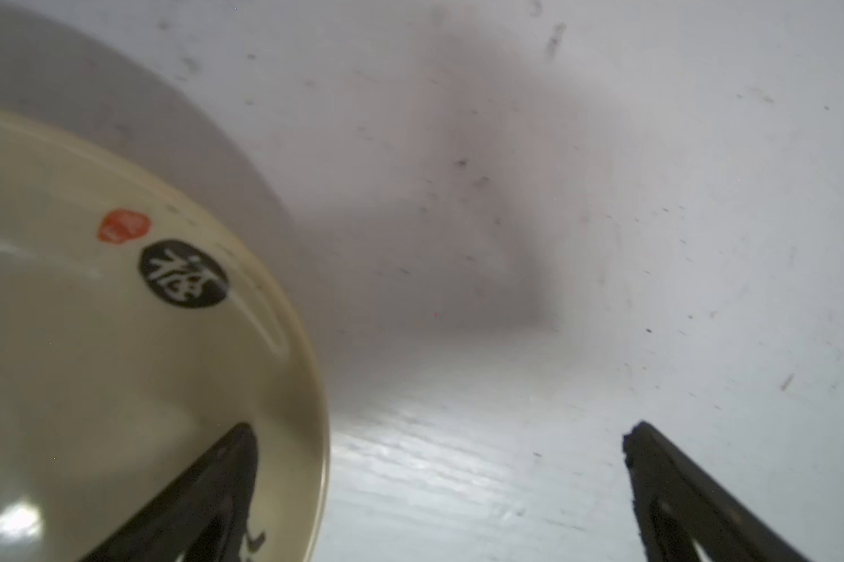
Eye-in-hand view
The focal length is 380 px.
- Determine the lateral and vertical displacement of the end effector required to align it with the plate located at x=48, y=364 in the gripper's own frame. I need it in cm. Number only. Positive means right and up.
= -8.6, +2.5
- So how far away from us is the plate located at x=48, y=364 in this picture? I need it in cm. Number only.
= 8.3
